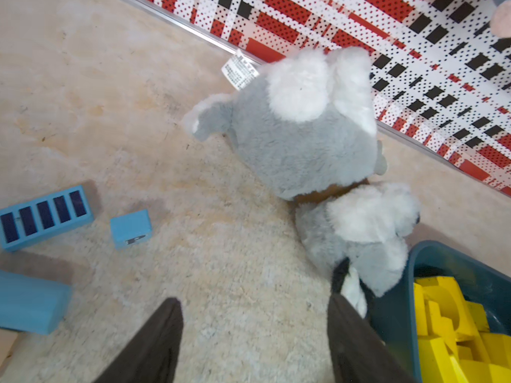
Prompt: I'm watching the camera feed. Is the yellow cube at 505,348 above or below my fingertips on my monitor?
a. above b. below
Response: b

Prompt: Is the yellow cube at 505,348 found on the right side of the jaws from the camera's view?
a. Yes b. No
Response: a

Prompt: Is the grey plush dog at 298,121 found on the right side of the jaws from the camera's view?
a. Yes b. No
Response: a

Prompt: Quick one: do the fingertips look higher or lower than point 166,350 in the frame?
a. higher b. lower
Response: a

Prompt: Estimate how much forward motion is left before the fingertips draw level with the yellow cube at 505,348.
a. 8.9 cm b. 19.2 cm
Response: a

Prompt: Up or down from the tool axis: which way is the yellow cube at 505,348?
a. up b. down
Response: b

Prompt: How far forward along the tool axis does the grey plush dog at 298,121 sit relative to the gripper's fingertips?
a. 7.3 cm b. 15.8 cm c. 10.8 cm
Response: b

